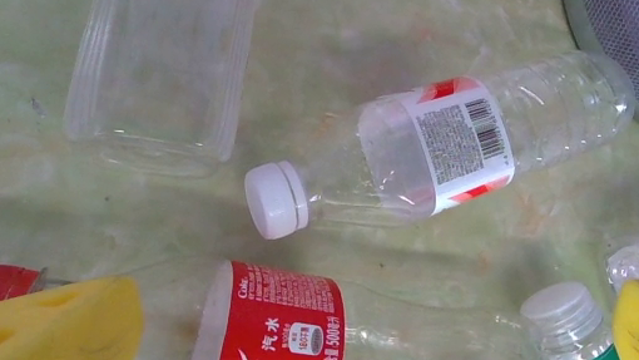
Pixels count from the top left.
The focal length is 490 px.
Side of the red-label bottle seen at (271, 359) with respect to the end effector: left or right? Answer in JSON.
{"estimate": "left"}
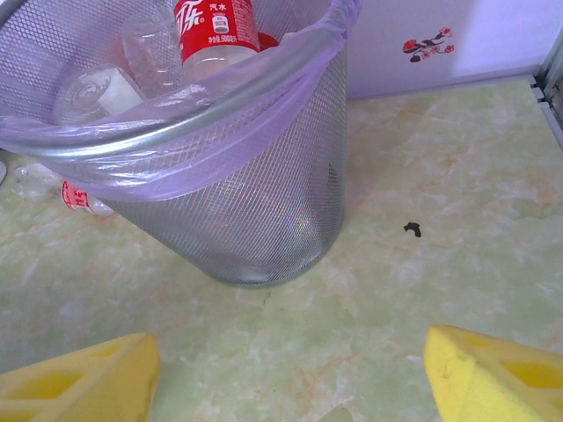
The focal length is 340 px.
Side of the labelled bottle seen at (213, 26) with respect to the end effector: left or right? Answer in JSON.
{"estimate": "left"}
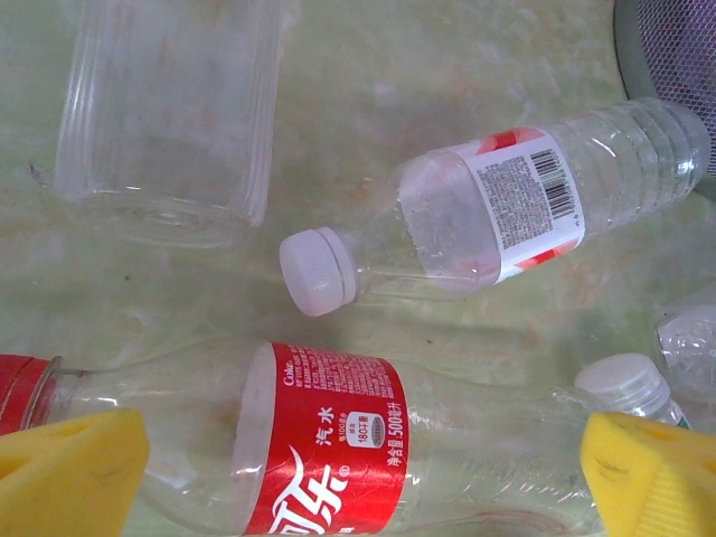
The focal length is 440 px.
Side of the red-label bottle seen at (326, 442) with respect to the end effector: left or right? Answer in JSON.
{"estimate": "left"}
